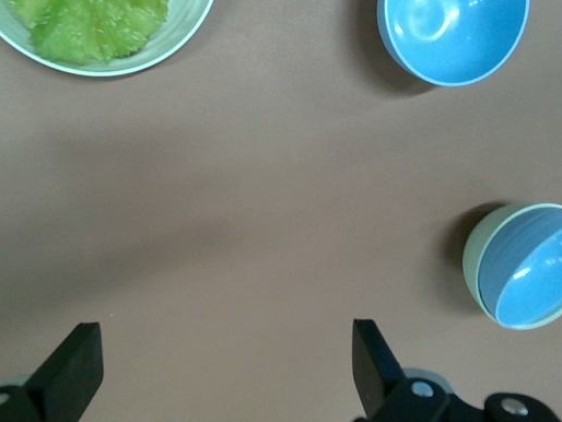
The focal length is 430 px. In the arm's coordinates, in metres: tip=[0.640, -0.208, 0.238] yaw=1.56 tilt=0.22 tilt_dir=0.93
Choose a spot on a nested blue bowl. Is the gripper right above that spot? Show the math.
Nested blue bowl: pixel (540, 270)
Going straight down, the gripper lands at: (199, 182)
Offset right in the image ≈ 0.358 m
Offset up in the image ≈ -0.116 m
Image right, in the arm's axes = (cos(yaw), sin(yaw)) = (cos(1.56), sin(1.56)) = (0.011, 1.000)
Image up, in the arm's axes = (-sin(yaw), cos(yaw)) = (-1.000, 0.011)
Move = offset right × image right + offset up × image up = 0.358 × (0.011, 1.000) + (-0.116) × (-1.000, 0.011) = (0.120, 0.357) m
New position = tip + move = (0.640, -0.208) + (0.120, 0.357) = (0.760, 0.149) m
Length of the move = √(0.120² + 0.357²) = 0.377 m
Lined up (within 0.02 m)? 0.377 ≥ 0.02, so no
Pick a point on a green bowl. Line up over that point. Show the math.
Green bowl: pixel (471, 254)
Going straight down, the gripper lands at: (199, 182)
Offset right in the image ≈ 0.265 m
Offset up in the image ≈ -0.083 m
Image right, in the arm's axes = (cos(yaw), sin(yaw)) = (cos(1.56), sin(1.56)) = (0.011, 1.000)
Image up, in the arm's axes = (-sin(yaw), cos(yaw)) = (-1.000, 0.011)
Move = offset right × image right + offset up × image up = 0.265 × (0.011, 1.000) + (-0.083) × (-1.000, 0.011) = (0.086, 0.264) m
New position = tip + move = (0.640, -0.208) + (0.086, 0.264) = (0.726, 0.056) m
Length of the move = √(0.086² + 0.264²) = 0.278 m
Lined up already (within 0.02 m)? 0.278 ≥ 0.02, so no
